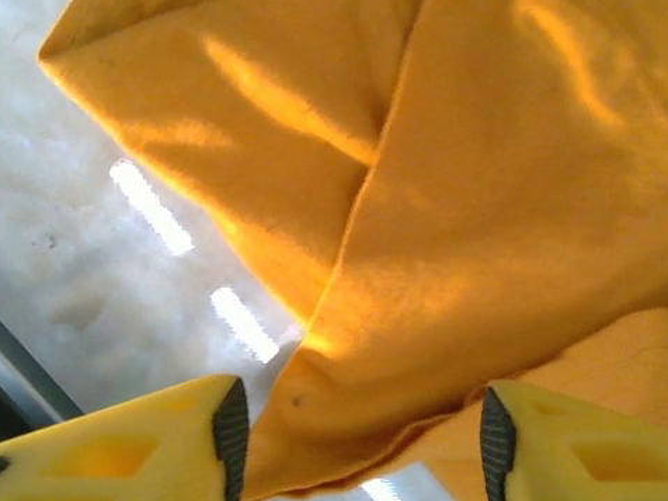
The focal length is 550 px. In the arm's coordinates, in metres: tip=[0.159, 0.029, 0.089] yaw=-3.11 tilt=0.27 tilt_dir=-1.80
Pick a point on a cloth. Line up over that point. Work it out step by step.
Cloth: at (489, 107)
Where the gripper would land: (347, 283)
Gap right in the picture ≈ 0.042 m
Gap up in the picture ≈ 0.049 m
Picture right, in the arm's axes = (cos(yaw), sin(yaw)) = (cos(-3.11), sin(-3.11)) = (-1.000, -0.032)
Picture up, in the arm's axes = (-sin(yaw), cos(yaw)) = (0.032, -1.000)
Move = gap right × picture right + gap up × picture up = 0.042 × (-1.000, -0.032) + 0.049 × (0.032, -1.000) = (-0.040, -0.050) m
Target = tip + move = (0.159, 0.029) + (-0.040, -0.050) = (0.119, -0.021) m
Length of the move = √((-0.040)² + (-0.050)²) = 0.064 m
Already lined up (within 0.02 m)? 0.064 ≥ 0.02, so no
